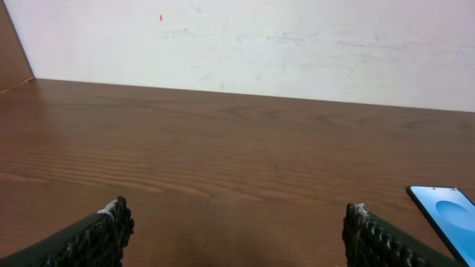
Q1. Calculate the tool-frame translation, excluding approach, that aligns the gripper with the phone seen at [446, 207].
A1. right: 27.6 centimeters / down: 15.6 centimeters

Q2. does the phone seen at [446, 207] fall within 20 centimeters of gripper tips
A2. no

